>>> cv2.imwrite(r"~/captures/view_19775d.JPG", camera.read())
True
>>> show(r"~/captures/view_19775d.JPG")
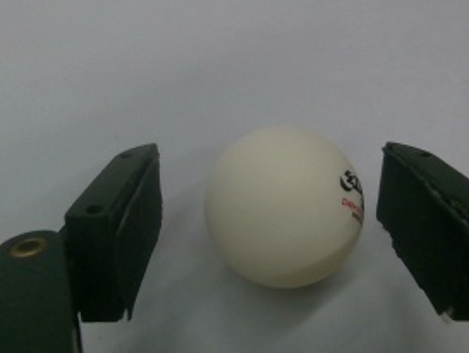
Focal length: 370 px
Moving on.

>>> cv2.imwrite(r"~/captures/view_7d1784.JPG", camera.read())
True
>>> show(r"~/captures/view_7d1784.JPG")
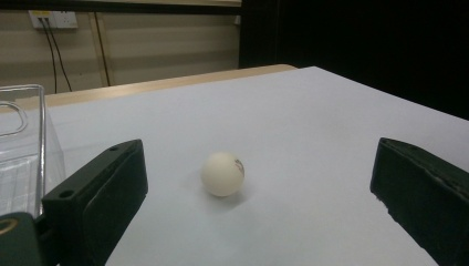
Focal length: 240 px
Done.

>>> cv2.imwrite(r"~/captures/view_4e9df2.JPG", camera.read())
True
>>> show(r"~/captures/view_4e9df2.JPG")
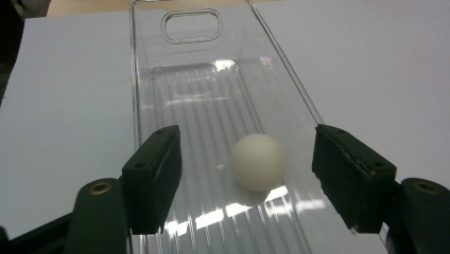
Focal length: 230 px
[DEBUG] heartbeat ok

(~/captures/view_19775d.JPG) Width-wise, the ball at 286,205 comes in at 1.4 inches.
